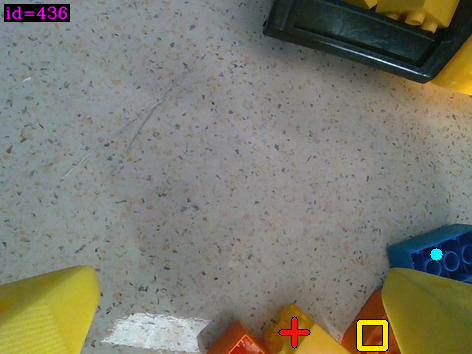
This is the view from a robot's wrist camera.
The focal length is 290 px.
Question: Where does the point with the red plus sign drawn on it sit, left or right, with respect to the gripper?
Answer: right

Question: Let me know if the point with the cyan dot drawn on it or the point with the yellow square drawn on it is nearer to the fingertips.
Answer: point with the yellow square drawn on it

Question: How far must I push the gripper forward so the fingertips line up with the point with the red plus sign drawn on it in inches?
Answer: 1.5

